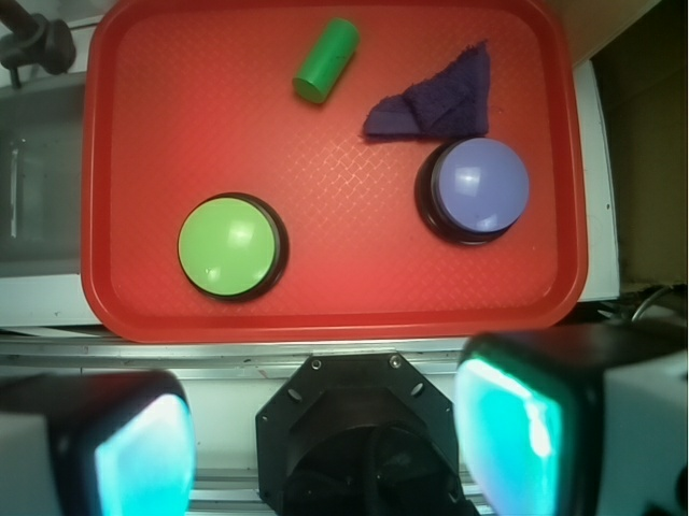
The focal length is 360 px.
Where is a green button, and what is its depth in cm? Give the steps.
Location: (227, 245)
Edges: (178, 246), (278, 246)
Size in pixels = 278 - 178 = 100 px
True size: about 7.1 cm
Depth = focal length * true size / size in pixels = 360 * 7.1 / 100 = 25.6 cm
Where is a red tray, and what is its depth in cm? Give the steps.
Location: (130, 312)
Edges: (82, 171), (581, 171)
Size in pixels = 581 - 82 = 499 px
True size: about 40.5 cm
Depth = focal length * true size / size in pixels = 360 * 40.5 / 499 = 29.2 cm
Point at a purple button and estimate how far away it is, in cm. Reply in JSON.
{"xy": [474, 186], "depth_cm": 25.5}
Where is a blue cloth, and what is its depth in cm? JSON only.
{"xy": [436, 102], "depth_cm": 26.6}
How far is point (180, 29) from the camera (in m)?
0.288
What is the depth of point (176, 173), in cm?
28.4
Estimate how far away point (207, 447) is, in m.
0.274
